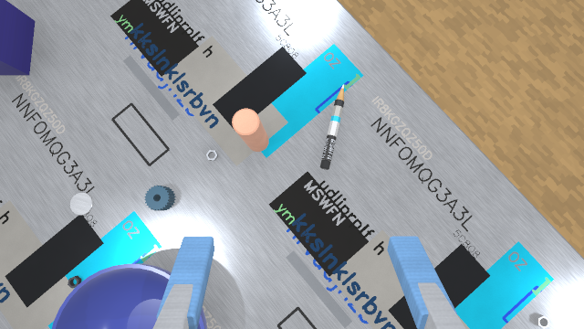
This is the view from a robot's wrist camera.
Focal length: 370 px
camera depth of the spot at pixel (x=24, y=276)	35 cm
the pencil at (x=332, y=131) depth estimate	35 cm
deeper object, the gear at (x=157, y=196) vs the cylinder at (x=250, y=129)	the gear
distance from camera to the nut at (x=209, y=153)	35 cm
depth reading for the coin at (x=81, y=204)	35 cm
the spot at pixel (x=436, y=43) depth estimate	132 cm
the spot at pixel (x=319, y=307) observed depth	34 cm
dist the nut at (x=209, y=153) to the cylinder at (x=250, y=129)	9 cm
